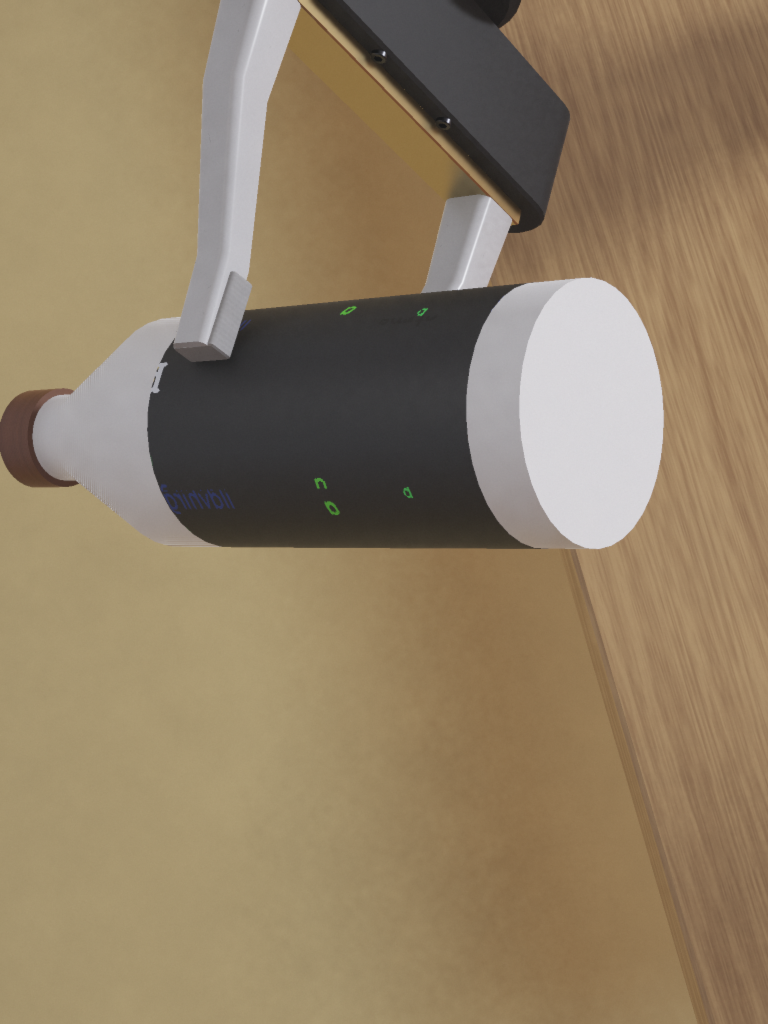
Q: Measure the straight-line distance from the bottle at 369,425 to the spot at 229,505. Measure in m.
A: 0.057
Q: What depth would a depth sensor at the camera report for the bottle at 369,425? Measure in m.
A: 0.472
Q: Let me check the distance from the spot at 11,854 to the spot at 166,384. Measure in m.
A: 1.199
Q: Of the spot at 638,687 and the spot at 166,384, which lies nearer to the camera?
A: spot at 166,384
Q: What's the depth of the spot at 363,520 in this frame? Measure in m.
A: 0.488
